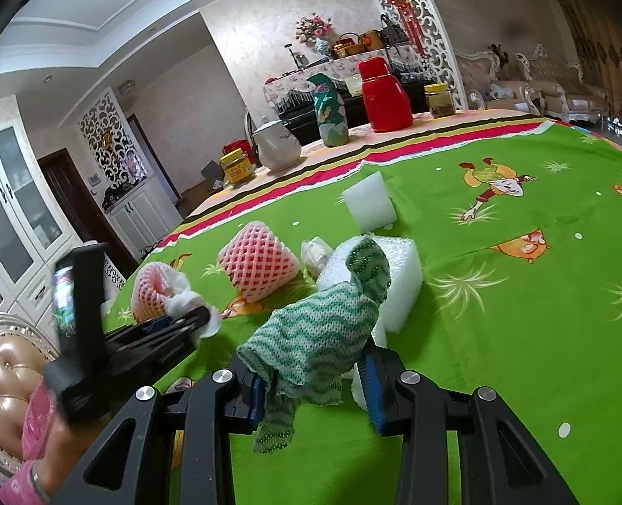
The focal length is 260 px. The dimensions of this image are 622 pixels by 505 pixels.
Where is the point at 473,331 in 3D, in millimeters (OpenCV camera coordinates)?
(122, 58, 160)

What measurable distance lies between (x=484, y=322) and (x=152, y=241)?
11.931ft

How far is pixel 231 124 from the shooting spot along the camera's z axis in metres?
3.383

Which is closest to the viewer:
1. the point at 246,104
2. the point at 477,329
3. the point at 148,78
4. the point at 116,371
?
the point at 116,371

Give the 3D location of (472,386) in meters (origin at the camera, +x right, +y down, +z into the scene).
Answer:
(0.106, 0.087, 0.129)

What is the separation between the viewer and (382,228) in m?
0.313

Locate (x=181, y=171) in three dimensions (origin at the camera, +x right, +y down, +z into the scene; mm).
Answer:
(-2100, -1341, 3700)

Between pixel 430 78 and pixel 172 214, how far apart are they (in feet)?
11.167

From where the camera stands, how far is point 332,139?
72.2 cm

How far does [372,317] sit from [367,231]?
0.238m

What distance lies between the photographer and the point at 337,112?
680 mm

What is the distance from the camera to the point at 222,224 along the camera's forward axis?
0.557m

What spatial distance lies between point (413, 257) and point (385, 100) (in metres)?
0.647

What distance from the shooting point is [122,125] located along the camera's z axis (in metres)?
2.393

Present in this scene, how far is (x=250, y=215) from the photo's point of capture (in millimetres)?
523

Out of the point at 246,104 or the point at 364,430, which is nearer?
the point at 364,430

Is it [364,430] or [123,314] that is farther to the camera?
[123,314]

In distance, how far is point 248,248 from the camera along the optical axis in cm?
26.1

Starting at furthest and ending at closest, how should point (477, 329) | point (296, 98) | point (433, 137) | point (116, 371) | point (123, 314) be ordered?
point (296, 98), point (433, 137), point (123, 314), point (477, 329), point (116, 371)

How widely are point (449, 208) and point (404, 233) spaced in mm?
73

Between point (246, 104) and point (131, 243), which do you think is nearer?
point (246, 104)

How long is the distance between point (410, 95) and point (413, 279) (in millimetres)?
2485

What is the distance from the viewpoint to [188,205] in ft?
12.463
